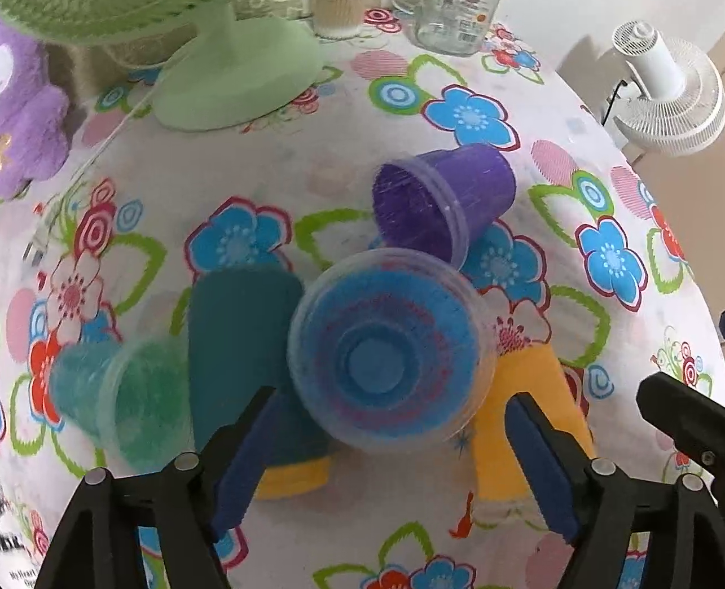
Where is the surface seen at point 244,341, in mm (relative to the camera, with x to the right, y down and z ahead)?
(-53, 21, 148)

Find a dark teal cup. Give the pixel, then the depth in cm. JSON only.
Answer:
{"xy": [236, 335], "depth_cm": 14.8}

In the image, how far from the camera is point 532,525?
0.553ft

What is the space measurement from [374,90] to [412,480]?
30.3 centimetres

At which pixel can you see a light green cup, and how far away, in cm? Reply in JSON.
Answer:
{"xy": [123, 403], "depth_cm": 14.5}

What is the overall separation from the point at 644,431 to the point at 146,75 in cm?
58.8

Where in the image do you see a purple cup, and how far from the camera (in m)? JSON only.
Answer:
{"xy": [444, 199], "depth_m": 0.151}

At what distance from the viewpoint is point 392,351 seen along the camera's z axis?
0.127 meters

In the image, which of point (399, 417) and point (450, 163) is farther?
point (450, 163)

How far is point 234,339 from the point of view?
147 mm

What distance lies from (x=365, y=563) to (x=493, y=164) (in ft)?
0.823

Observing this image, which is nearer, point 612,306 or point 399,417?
point 399,417

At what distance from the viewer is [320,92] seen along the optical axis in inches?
10.46

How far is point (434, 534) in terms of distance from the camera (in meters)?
0.167

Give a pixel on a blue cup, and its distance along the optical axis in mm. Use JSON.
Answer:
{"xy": [382, 352], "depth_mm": 128}

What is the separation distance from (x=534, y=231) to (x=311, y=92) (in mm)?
220

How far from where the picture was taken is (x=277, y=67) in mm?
253

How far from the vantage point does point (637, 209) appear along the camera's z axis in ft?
0.830

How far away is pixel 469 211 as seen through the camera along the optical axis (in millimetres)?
164

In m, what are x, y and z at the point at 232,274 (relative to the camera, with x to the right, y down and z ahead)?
(-0.063, -0.010, 0.159)

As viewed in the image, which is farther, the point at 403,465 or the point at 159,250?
the point at 159,250
